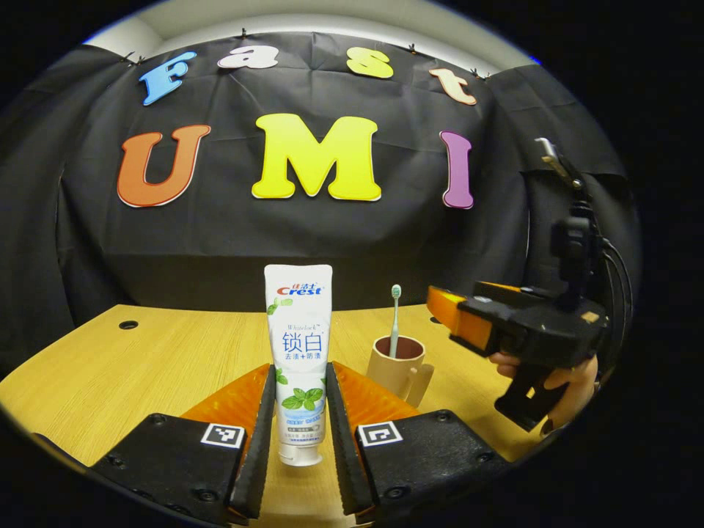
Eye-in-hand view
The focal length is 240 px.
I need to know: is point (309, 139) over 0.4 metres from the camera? Yes
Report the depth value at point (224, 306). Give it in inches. 21.0 inches
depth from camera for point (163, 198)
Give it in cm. 42.6 centimetres
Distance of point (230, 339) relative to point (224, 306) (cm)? 16.2 centimetres
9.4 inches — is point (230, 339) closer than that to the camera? No
